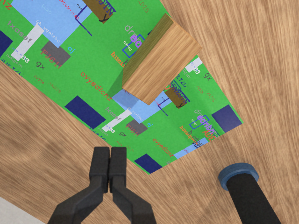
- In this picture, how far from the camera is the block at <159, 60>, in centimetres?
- 25.6 cm
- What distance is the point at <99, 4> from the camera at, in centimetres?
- 27.8 cm
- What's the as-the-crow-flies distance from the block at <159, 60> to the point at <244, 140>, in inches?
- 12.1 in
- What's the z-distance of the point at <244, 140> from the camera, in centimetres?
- 45.5 cm
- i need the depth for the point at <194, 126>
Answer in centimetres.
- 41.9 cm
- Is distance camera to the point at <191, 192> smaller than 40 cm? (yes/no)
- no
